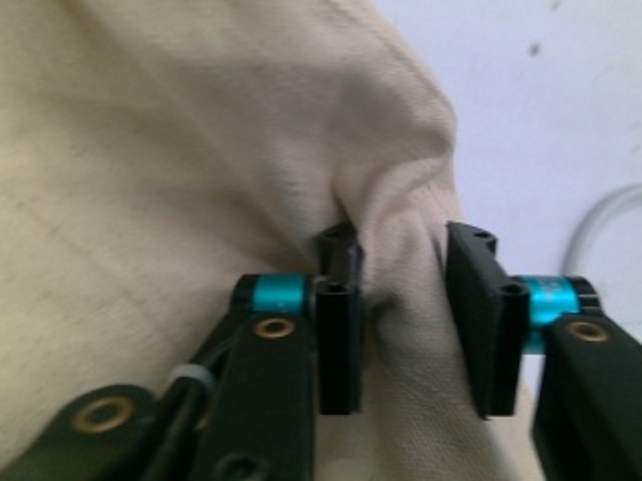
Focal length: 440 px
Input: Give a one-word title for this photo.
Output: Fabric
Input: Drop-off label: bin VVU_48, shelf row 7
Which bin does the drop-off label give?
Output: The label gives bin VVU_48.
Input: From where the camera stands, is point (354, 333) or point (488, 185) closer?
Output: point (354, 333)
Input: Give me the range from the camera to point (93, 161). Give it in centimeters. Round it. Digits only.
Output: 10
Input: Could you figure out which of point (35, 119) and the cloth at (185, 181) is farther away?
Output: point (35, 119)
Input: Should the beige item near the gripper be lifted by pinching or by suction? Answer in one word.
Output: Pinching
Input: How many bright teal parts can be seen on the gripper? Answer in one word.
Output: Two
Input: distance camera point (476, 407)
Give it in centimeters. Round it. Digits only.
Output: 8
